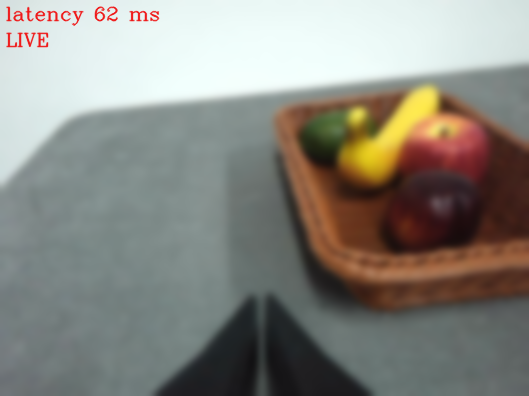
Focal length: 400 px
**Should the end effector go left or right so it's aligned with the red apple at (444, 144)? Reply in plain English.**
I'm going with right.

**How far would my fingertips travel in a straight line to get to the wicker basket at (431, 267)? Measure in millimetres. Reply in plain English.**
128mm in a straight line.

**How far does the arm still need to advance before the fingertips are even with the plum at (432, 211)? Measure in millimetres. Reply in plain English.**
About 137mm, forward only.

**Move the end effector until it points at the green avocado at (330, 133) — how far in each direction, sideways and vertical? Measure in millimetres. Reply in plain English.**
Move 69mm to the right and 3mm up to align with the green avocado at (330, 133).

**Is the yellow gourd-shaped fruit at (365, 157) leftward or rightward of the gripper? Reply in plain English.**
Right, judging by the image.

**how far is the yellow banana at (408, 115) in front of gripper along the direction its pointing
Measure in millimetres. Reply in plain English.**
I'd say 297mm.

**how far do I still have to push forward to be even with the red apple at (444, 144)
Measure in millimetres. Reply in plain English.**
Something like 208mm.

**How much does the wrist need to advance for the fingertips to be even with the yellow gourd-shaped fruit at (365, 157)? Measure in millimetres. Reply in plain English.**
About 214mm along the axis.

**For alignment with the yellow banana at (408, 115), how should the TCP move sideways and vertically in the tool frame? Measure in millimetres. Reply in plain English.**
The offset is 144mm to the right and 22mm up.

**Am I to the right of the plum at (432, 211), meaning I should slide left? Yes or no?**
no

